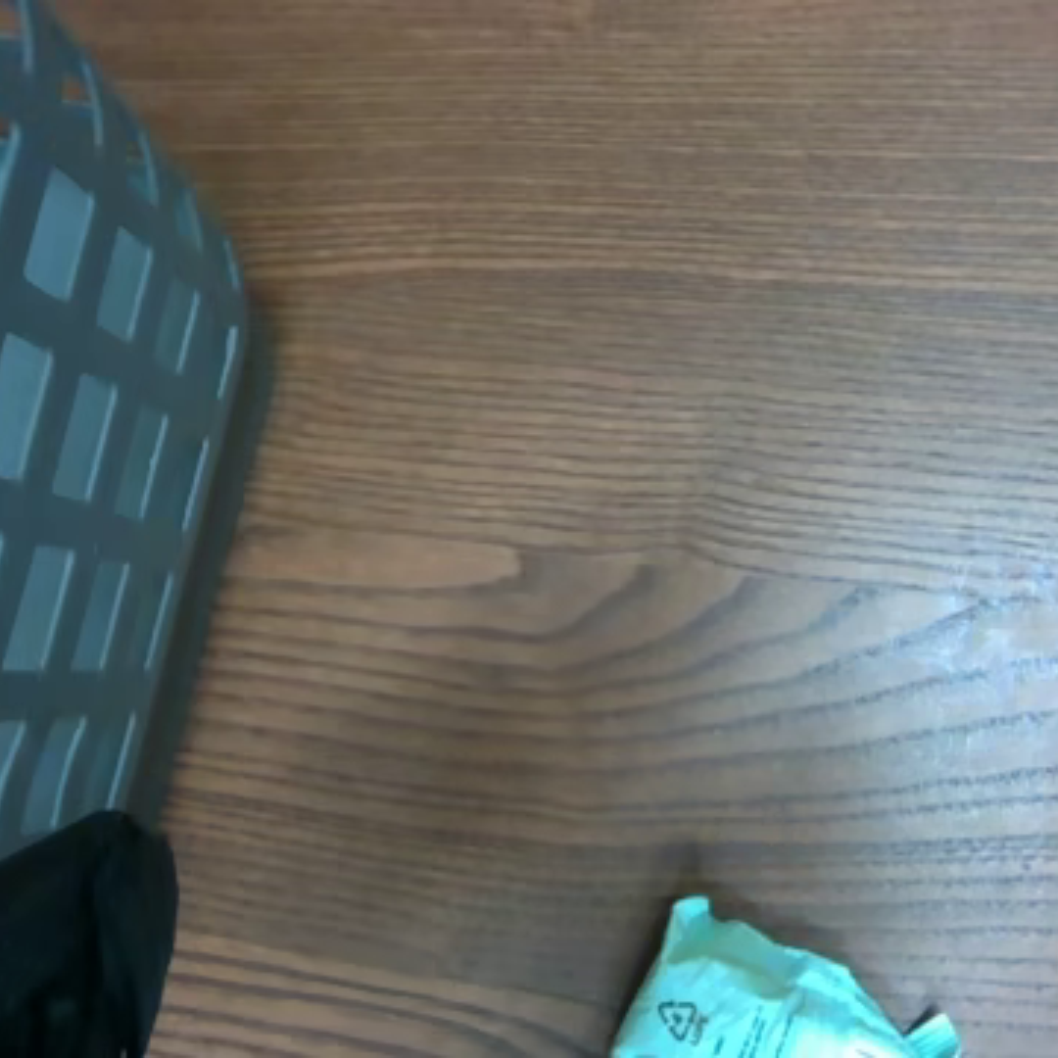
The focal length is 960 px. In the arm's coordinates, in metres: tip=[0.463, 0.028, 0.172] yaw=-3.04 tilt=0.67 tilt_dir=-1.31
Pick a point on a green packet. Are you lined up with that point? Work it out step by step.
Green packet: at (742, 997)
Where the gripper would land, going straight down: (693, 777)
Gap right in the image ≈ 0.013 m
Gap up in the image ≈ -0.052 m
Image right, in the arm's axes = (cos(yaw), sin(yaw)) = (cos(-3.04), sin(-3.04)) = (-0.995, -0.101)
Image up, in the arm's axes = (-sin(yaw), cos(yaw)) = (0.101, -0.995)
Move = gap right × image right + gap up × image up = 0.013 × (-0.995, -0.101) + (-0.052) × (0.101, -0.995) = (-0.018, 0.050) m
New position = tip + move = (0.463, 0.028) + (-0.018, 0.050) = (0.445, 0.078) m
Length of the move = √((-0.018)² + 0.050²) = 0.053 m
Lined up (within 0.02 m)? 0.053 ≥ 0.02, so no
